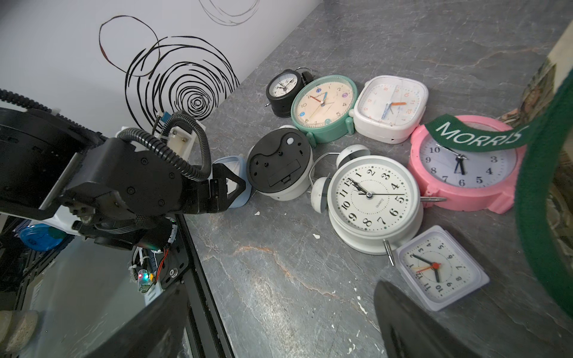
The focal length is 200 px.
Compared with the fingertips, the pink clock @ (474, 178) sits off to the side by 0.219 meters to the right.
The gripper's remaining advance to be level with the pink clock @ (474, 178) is 0.142 meters.
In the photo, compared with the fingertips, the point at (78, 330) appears lower.
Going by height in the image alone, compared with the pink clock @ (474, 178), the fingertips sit lower.
